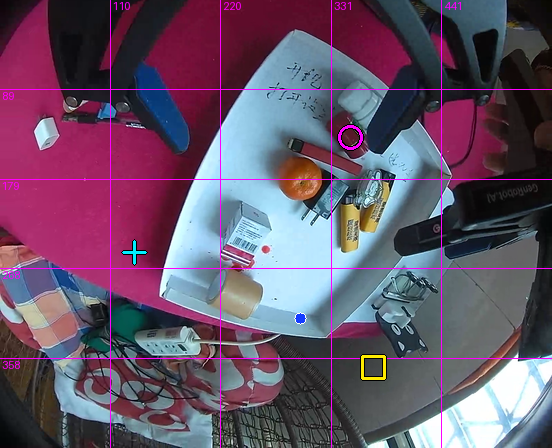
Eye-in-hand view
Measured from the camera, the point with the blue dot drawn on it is 29.8 centimeters away.
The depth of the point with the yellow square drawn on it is 39.8 centimeters.
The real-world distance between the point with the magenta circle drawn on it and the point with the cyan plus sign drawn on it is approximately 27.4 centimeters.
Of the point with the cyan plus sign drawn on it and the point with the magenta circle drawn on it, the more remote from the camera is the point with the cyan plus sign drawn on it.
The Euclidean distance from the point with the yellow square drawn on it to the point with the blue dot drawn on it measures 32.7 centimeters.
